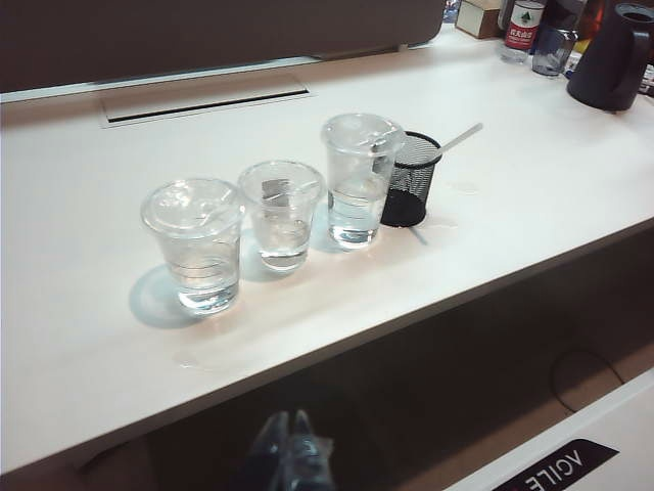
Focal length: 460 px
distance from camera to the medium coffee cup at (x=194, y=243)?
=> 16.5 in.
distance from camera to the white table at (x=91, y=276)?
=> 20.9 in.
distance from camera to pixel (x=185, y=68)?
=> 36.8 in.
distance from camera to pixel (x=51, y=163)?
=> 27.4 in.
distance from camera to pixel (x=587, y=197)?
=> 28.2 in.
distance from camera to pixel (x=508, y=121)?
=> 35.4 in.
